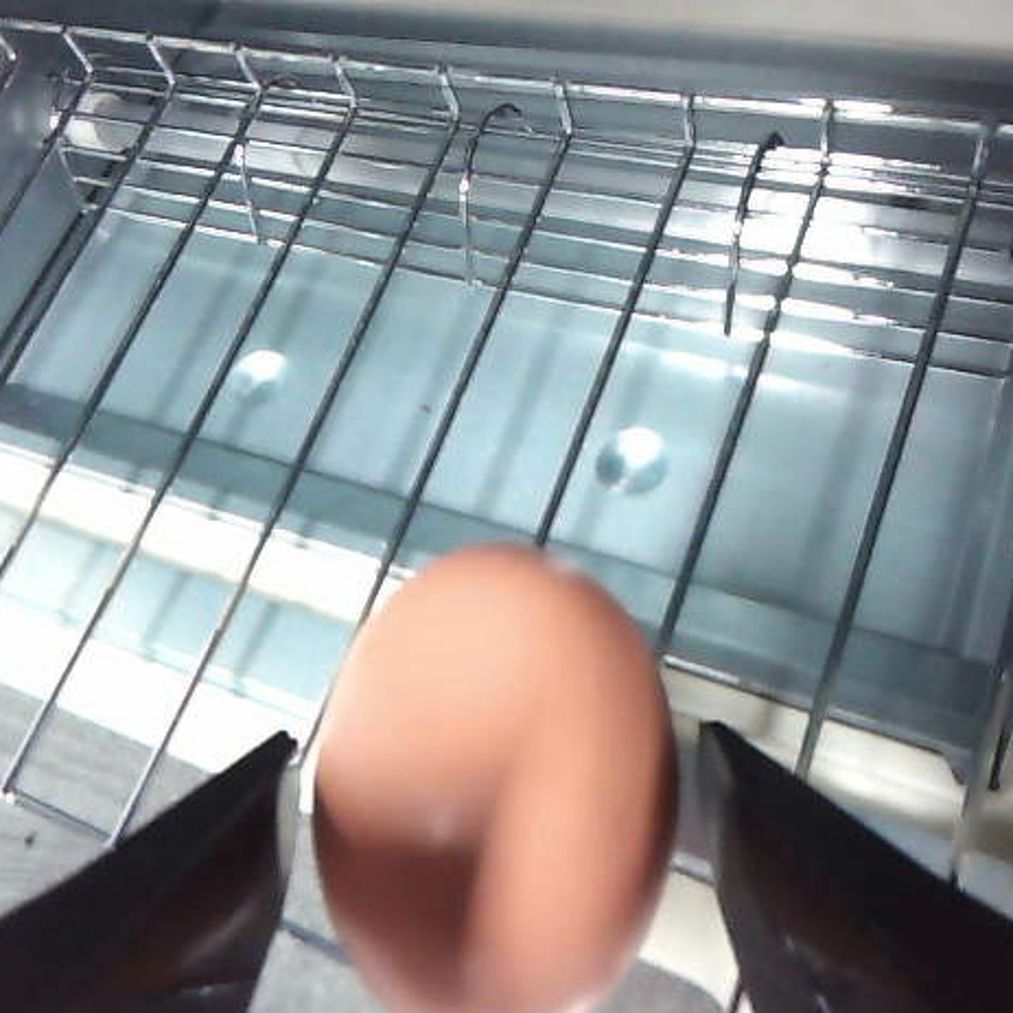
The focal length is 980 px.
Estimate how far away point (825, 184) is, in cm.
22.0
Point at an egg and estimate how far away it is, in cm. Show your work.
Pixel: (495, 788)
Edge pixels: (316, 796), (674, 796)
Apparent span = 674 - 316 = 358 px
Physical span ~ 4.0 cm
Depth = focal length * physical span / apparent span = 980 * 4.0 / 358 = 10.9 cm
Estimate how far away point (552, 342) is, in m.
0.242
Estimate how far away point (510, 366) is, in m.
0.241
